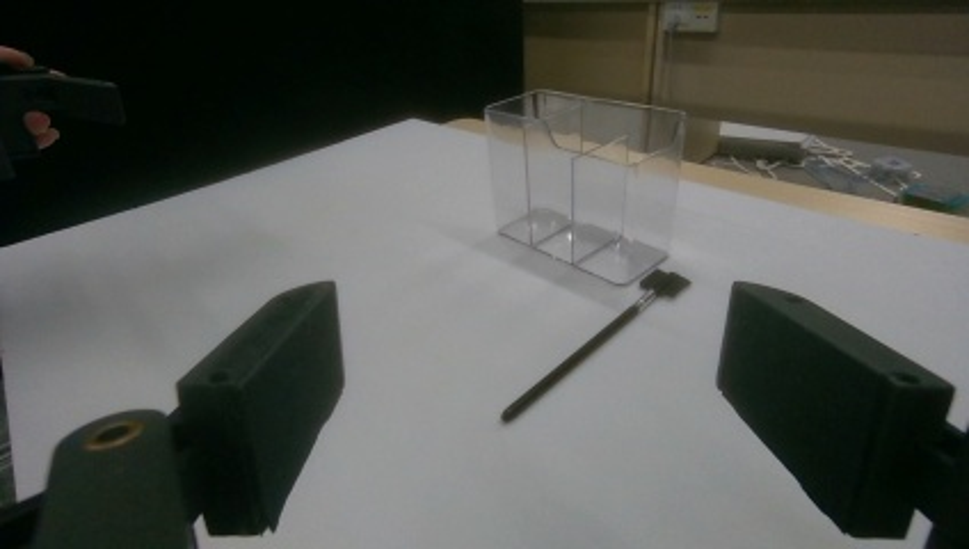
[request] Is the holder small enough across to fit a 6 cm opening?
1) No
2) Yes
[reply] 1) No
[request] Along the viewing direction, how far away is the holder?
1) 32.0 cm
2) 87.9 cm
3) 53.0 cm
[reply] 1) 32.0 cm
